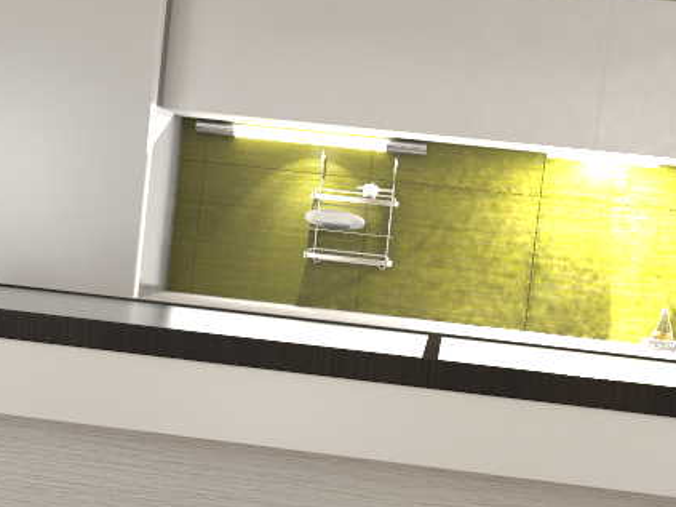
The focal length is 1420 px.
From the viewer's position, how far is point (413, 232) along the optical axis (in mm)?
4376

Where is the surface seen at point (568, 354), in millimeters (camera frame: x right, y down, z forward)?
(496, 218, 3069)

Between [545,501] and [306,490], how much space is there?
1.54 ft

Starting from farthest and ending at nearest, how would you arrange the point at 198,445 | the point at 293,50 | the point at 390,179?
the point at 390,179 → the point at 293,50 → the point at 198,445

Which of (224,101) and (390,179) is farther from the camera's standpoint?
(390,179)

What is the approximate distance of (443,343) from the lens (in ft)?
9.87

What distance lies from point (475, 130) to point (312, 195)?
58 centimetres

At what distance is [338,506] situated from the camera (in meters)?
2.79

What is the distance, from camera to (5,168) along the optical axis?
13.1 feet

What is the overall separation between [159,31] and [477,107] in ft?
3.01

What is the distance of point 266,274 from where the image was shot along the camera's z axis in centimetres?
442

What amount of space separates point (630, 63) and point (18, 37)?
171cm

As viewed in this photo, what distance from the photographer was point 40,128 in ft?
13.1

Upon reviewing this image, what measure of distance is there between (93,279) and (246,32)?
83 centimetres

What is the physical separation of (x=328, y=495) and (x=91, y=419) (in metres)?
0.50

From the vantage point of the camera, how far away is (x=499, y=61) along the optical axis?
4.01m

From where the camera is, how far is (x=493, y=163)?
4.35 meters

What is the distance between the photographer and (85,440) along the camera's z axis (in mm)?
2830

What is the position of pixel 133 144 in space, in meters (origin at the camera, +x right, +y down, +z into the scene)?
(-0.57, -0.30, 3.97)

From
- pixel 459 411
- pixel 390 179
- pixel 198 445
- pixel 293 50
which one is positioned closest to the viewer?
pixel 459 411

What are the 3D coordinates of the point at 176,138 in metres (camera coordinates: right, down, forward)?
(-0.50, -0.35, 4.35)

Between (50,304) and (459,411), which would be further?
(50,304)
